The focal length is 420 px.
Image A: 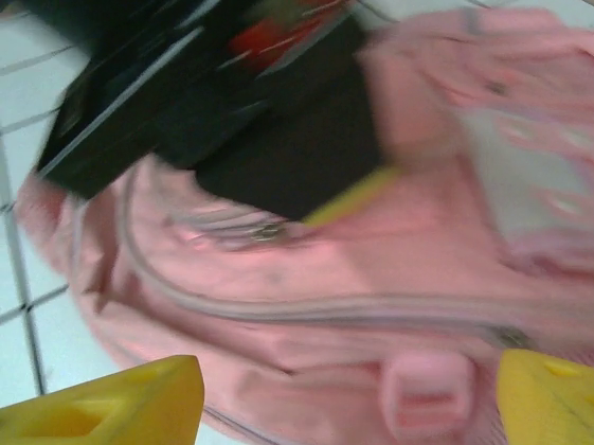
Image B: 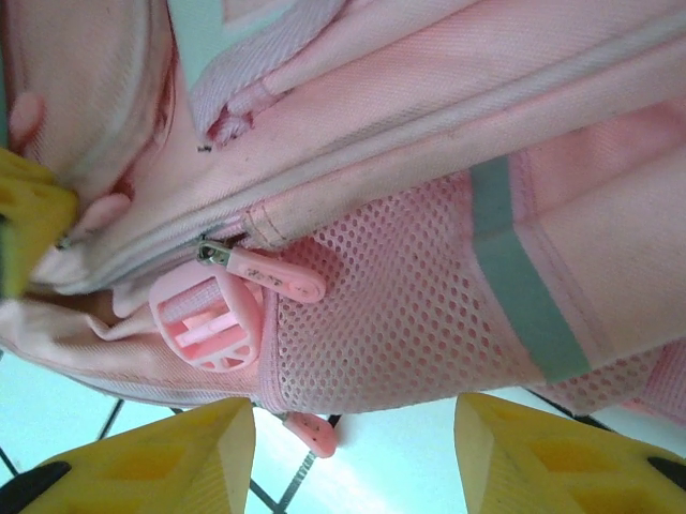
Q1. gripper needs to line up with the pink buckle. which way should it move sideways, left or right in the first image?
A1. right

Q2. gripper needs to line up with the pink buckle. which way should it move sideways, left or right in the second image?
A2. left

